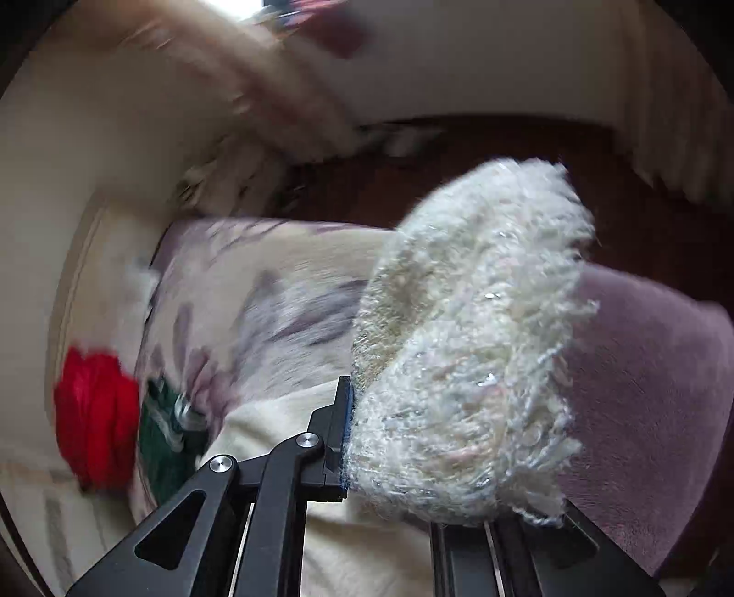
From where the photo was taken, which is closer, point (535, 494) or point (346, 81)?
point (535, 494)

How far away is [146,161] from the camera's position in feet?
3.448

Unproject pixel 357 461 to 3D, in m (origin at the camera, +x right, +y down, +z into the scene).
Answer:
(-0.002, 0.041, 0.072)

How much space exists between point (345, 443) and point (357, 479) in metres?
0.012

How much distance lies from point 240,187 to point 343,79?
75.9 centimetres

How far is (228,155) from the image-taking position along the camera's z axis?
115.1cm

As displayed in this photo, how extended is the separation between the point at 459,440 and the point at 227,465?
62 millimetres

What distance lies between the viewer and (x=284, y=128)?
0.993m

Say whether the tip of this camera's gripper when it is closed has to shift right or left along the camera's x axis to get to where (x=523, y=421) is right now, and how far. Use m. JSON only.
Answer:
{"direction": "right", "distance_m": 0.035}

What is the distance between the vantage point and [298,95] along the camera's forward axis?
0.874 meters

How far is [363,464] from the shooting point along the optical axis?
0.231 feet

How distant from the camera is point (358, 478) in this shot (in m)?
0.068

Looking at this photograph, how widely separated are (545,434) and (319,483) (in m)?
0.058

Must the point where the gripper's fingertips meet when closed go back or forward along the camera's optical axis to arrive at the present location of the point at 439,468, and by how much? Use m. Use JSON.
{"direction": "back", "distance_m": 0.070}

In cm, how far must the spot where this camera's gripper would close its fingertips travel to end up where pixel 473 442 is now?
7.5

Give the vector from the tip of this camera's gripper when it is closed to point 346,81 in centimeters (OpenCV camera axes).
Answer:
(-7.4, -89.8, 67.0)

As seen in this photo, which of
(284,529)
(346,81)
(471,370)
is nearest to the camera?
(284,529)

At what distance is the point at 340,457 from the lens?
74 millimetres

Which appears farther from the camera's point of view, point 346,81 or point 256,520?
point 346,81

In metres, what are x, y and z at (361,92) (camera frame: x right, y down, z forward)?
(-0.018, -0.838, 0.842)

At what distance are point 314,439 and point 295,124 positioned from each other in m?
1.243

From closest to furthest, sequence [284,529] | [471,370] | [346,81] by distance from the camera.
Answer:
[284,529], [471,370], [346,81]

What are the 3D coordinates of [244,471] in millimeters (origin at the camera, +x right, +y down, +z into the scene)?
(-35, 45, 67)

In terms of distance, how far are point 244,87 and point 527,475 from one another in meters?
1.252

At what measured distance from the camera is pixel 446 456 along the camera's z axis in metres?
0.060

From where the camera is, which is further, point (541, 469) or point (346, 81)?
point (346, 81)

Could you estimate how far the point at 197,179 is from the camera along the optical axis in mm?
1071
